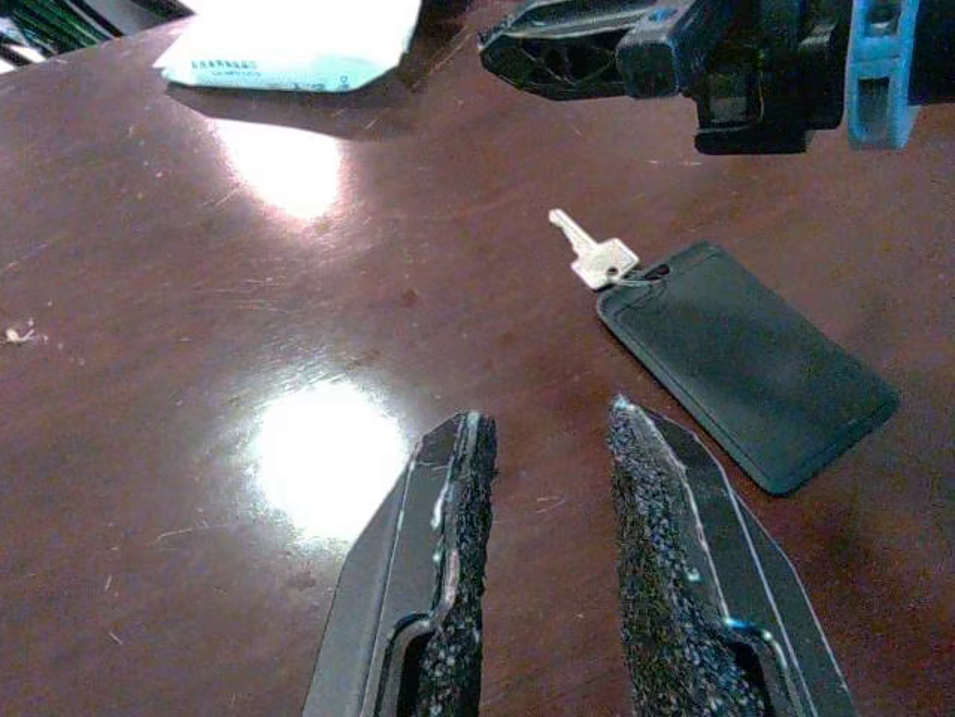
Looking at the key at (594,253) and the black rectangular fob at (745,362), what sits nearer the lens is the black rectangular fob.
